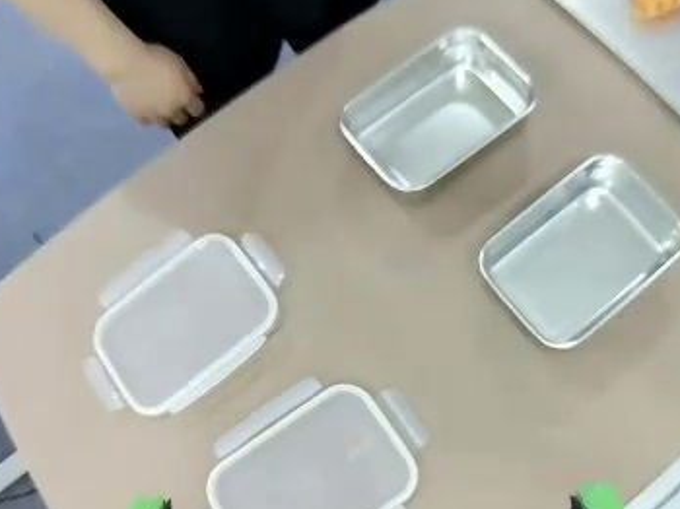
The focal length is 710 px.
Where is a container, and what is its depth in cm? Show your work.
Position in the image: (459, 94)
Opposite edges: (366, 162), (510, 57)
Apparent size = √((510 − 366)² + (162 − 57)²) = 178 px
Physical size ≈ 19.1 cm
Distance from the camera = focal length × physical size / apparent size = 710 × 19.1 / 178 = 76.2 cm
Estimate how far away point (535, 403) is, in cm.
65.5
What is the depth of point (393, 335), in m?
0.686
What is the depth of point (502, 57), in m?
0.696
